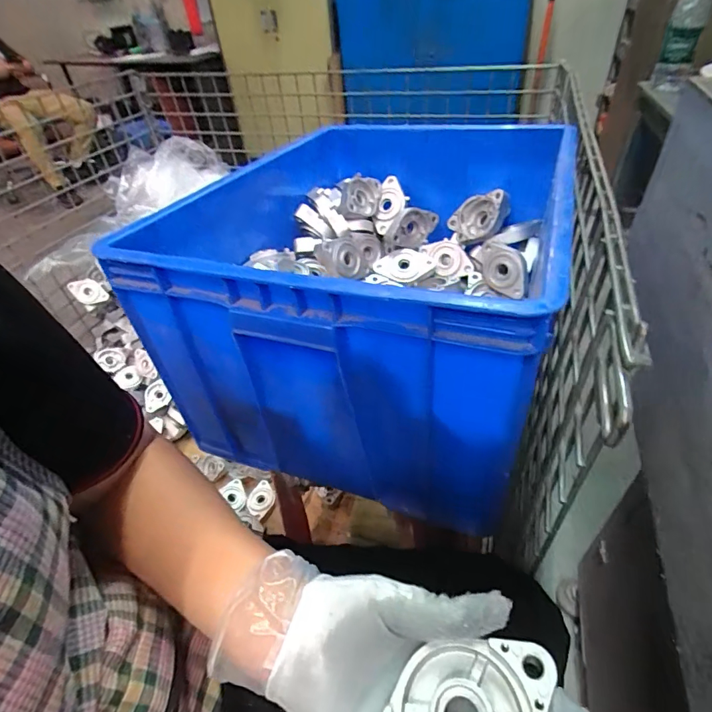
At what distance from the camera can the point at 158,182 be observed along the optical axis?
1.20 metres

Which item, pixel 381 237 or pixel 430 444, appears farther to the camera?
pixel 381 237

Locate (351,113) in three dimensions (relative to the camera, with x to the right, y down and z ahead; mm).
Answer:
(-11, -646, 1128)

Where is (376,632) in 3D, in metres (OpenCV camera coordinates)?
(0.011, 0.151, 0.234)

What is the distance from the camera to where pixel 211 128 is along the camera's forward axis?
1228 millimetres

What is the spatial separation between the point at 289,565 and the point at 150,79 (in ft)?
4.58

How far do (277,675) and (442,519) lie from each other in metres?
0.25

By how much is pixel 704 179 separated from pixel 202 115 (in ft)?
4.11

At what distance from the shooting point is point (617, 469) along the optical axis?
100.4 centimetres

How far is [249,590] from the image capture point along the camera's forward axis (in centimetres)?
26.3

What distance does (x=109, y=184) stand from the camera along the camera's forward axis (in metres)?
1.19

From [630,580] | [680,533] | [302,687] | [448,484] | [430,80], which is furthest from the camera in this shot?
[430,80]

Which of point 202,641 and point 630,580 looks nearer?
point 202,641

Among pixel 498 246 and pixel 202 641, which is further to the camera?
pixel 498 246

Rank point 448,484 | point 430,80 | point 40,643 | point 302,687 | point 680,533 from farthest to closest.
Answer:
point 430,80 > point 448,484 > point 680,533 > point 302,687 > point 40,643

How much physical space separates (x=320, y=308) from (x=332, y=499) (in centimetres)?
76.0

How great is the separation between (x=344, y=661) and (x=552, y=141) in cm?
72.3

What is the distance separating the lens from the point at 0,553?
18.3cm

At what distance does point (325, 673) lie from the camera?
23.3 centimetres

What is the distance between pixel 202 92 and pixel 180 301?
1.05m

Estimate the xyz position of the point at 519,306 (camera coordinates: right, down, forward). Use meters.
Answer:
(0.103, -0.031, 0.264)

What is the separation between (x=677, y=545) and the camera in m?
0.29

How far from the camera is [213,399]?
48.6cm
